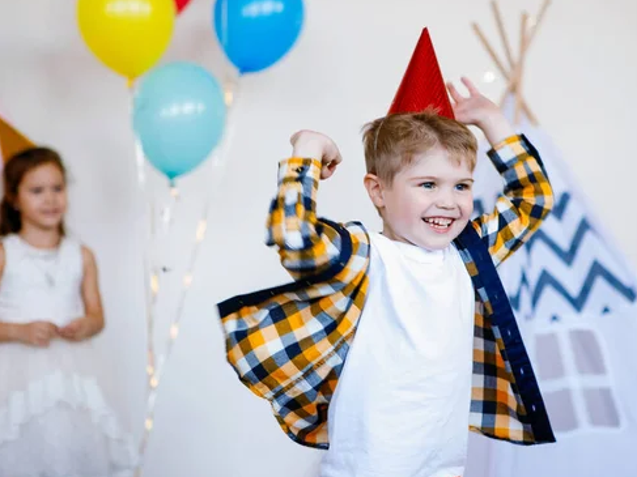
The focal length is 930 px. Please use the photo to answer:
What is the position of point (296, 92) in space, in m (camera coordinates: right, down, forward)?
(-0.07, -0.48, 3.06)

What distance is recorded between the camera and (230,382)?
308 cm

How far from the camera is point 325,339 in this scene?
58.1 inches

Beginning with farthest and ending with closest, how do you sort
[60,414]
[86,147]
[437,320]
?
1. [86,147]
2. [60,414]
3. [437,320]

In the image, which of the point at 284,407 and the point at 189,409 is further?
the point at 189,409

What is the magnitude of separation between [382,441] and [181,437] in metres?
1.72

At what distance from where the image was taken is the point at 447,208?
4.93 ft

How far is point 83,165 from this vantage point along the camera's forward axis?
3.00m

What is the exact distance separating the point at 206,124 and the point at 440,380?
124cm

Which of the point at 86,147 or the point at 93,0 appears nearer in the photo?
the point at 93,0

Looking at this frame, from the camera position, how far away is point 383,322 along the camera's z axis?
1495 millimetres

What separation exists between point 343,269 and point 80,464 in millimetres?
1298

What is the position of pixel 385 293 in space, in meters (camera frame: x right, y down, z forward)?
(0.11, 0.09, 1.50)

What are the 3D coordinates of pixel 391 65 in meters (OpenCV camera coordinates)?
(0.25, -0.58, 3.09)

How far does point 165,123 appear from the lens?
2.43 m

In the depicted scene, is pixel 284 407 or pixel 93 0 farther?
pixel 93 0

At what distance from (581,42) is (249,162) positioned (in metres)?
1.23

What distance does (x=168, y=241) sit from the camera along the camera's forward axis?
3.03 m

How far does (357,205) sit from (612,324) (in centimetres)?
94

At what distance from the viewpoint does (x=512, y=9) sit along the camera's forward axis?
10.4 ft

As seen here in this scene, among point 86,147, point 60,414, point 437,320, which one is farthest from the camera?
point 86,147

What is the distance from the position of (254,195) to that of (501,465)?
119 centimetres

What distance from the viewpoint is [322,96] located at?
306cm
